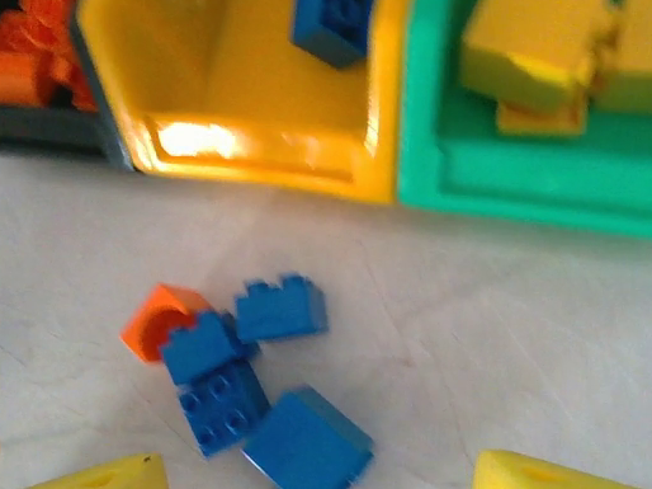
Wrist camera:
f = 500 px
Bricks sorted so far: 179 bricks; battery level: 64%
Which direction and how far sideways to align the fingertips with the yellow bin at (240, 98) (cm)? No need to be exact. Format: JSON Positive means left.
=> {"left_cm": 4}
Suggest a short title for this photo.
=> Sorting Toy Bricks by Color
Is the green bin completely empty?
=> No, there are yellow blocks inside it.
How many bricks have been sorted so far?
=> 179 bricks
Give me the in-plane correction for aiming the gripper at the blue brick at (335, 15). Answer in cm. No need to be exact. Format: JSON Count left and down as positive.
=> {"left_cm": -1, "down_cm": -8}
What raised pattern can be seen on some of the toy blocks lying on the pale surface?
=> Some of them have round studs sticking up from one side.
How far is it, along the gripper's heading, from the fingertips to the green bin at (570, 174) (cm)? No need to be exact. Format: JSON
=> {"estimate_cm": 10}
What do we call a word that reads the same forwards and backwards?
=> A word that reads the same in both directions is called a palindrome.
